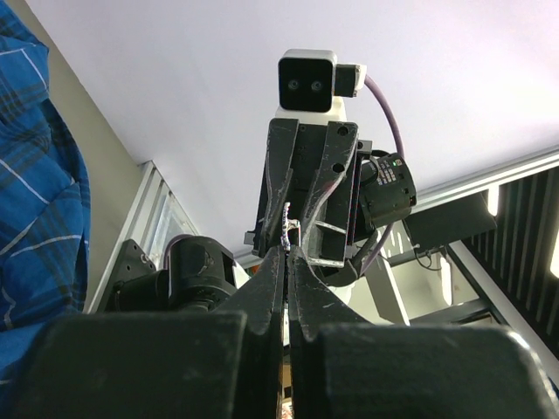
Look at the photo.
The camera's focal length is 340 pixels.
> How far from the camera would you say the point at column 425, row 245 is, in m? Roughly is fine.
0.90 meters
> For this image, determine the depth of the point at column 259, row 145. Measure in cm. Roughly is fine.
65 centimeters
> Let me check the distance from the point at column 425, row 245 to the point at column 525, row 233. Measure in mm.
3020 millimeters
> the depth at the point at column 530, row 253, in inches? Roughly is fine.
127 inches
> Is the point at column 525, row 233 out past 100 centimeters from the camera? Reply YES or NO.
YES
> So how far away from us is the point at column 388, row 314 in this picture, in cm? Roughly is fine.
101 centimeters
